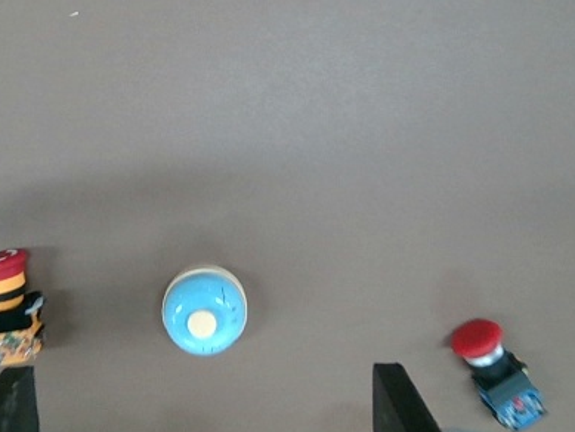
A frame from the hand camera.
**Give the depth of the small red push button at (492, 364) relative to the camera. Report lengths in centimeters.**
roughly 44.1 centimeters

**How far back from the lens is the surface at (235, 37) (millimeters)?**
roughly 414 millimeters

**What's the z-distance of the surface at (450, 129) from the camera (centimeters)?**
roughly 44.2 centimeters

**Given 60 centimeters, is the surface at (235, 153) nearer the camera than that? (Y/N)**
Y

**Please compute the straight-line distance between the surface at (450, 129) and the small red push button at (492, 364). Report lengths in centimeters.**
roughly 17.6 centimeters

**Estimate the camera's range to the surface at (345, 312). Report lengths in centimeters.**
roughly 45.6 centimeters

